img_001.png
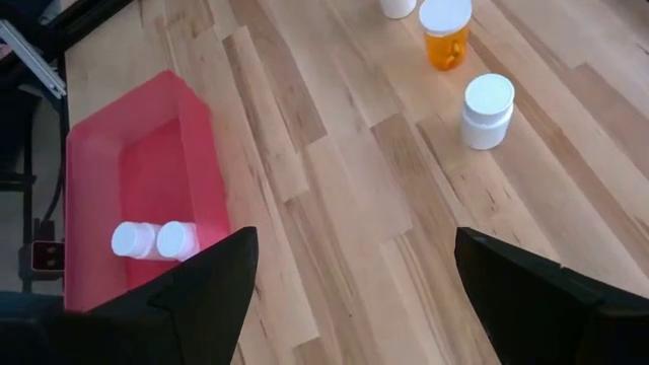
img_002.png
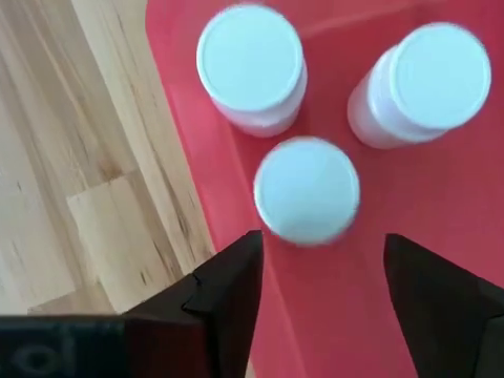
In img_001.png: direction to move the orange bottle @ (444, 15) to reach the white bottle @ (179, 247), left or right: left
